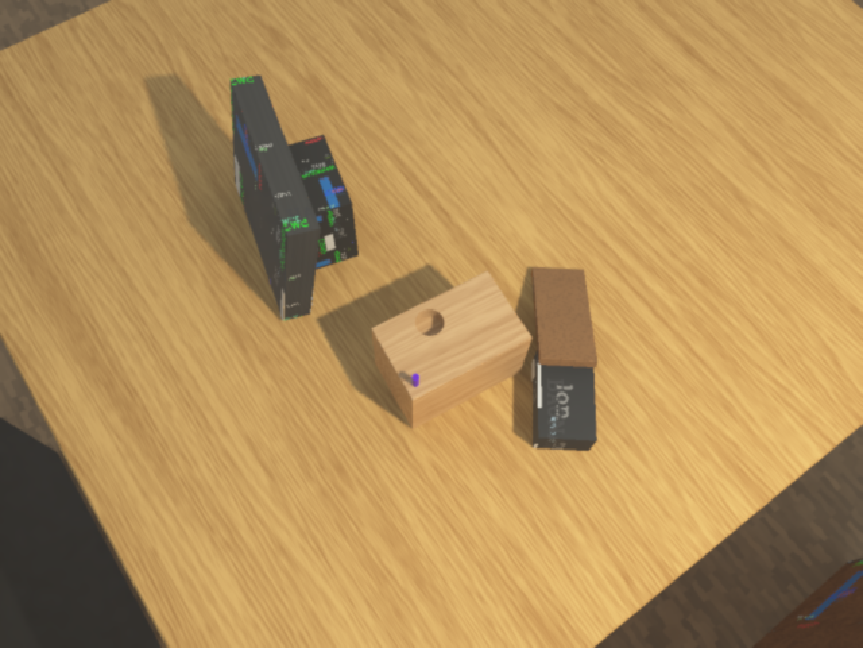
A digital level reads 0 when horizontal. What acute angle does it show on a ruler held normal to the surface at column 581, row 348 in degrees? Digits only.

70

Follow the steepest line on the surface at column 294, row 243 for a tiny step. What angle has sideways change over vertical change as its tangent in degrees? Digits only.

0

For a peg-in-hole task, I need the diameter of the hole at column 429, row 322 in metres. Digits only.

0.02

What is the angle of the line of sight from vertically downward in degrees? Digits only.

24

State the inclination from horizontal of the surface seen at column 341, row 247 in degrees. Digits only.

90

